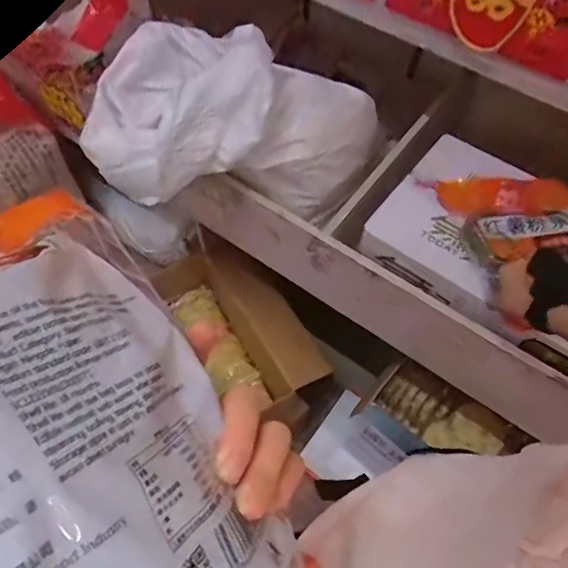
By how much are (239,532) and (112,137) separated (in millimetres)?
741

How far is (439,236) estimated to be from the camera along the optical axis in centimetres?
78.8

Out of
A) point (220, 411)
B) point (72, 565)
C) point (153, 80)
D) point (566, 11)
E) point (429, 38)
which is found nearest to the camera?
point (72, 565)

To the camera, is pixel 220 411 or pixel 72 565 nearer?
pixel 72 565

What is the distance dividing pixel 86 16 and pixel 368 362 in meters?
1.03

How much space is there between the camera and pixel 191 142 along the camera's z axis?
70.6 centimetres

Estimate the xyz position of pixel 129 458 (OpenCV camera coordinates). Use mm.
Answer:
(-52, 58, 167)

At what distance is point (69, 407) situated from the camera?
163 mm

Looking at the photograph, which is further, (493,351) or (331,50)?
(331,50)

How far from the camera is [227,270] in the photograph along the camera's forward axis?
1.17 m

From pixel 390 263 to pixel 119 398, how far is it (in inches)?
26.08

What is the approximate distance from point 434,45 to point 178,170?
1.399ft

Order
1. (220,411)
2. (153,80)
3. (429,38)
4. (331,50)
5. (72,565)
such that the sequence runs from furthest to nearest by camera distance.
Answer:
(331,50) > (153,80) > (429,38) > (220,411) > (72,565)

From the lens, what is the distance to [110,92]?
0.81 m

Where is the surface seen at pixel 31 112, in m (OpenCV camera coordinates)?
(-0.536, -0.365, 1.065)

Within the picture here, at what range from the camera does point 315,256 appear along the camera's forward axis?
0.86 m

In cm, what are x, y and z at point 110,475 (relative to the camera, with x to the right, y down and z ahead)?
(-5.5, 6.1, 15.9)

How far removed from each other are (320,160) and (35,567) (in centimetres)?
74.3

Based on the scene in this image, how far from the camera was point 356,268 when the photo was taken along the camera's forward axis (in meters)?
0.81

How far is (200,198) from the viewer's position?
95.4 centimetres

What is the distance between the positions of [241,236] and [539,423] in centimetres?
60.3

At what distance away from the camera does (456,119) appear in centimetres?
93.0

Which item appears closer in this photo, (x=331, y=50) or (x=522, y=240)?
(x=522, y=240)
